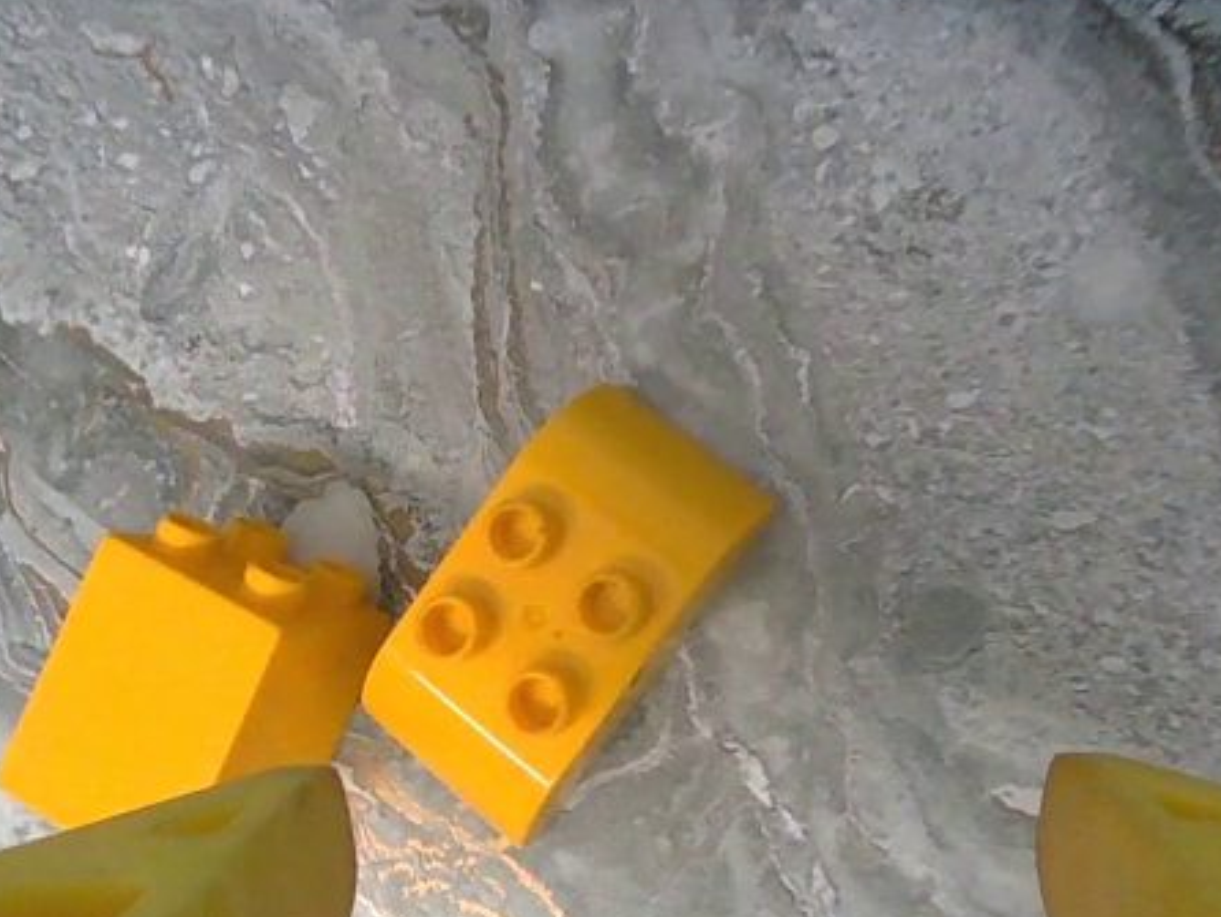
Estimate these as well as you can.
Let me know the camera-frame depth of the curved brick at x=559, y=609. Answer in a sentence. Judging by eye, the curved brick at x=559, y=609 is 5.7 inches from the camera.
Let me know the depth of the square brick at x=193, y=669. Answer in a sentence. Judging by eye, the square brick at x=193, y=669 is 5.6 inches from the camera.
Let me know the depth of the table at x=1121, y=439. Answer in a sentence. Judging by eye, the table at x=1121, y=439 is 5.9 inches from the camera.
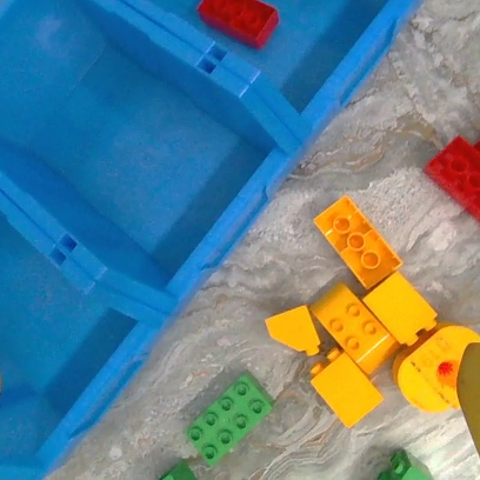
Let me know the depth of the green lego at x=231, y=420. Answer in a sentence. Judging by eye, the green lego at x=231, y=420 is 13.2 inches from the camera.
